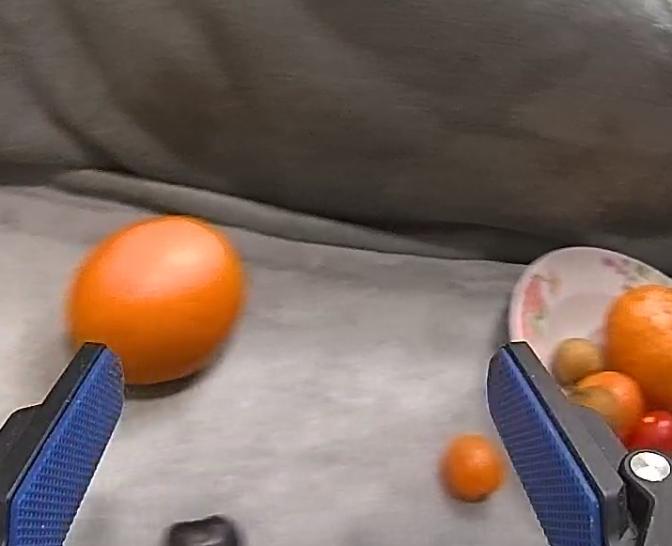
What's the range from the camera to the flowered plate at column 543, row 296?
1: 20.2 cm 2: 30.4 cm
2
What is the depth value of the point at column 136, row 28?
1: 42.3 cm 2: 22.7 cm
2
How far is the point at column 153, row 41 from where the picture was taken?
1: 48.3 cm 2: 23.3 cm
2
Quick sanity check: the point at column 257, row 304 more than 56 cm out from the camera?
1: Yes 2: No
2
